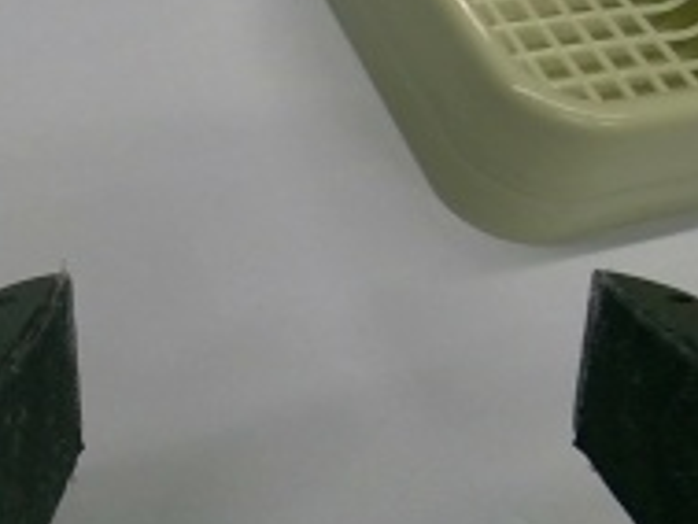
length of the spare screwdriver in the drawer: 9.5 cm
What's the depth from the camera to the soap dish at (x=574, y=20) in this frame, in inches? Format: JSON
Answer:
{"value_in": 7.5}
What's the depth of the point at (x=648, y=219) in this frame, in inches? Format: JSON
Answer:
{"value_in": 7.2}
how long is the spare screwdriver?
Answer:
9.5 cm
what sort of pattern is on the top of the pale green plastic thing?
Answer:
a grid of small squarish openings
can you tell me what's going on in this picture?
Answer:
a pale green plastic object with rounded corners sits on a plain light grey surface, partly cut off at the top right. two dark gripper fingers poke in from the lower left and lower right, with nothing between them.
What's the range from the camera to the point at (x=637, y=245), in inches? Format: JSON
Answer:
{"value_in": 7.0}
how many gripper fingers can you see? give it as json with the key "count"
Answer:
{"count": 2}
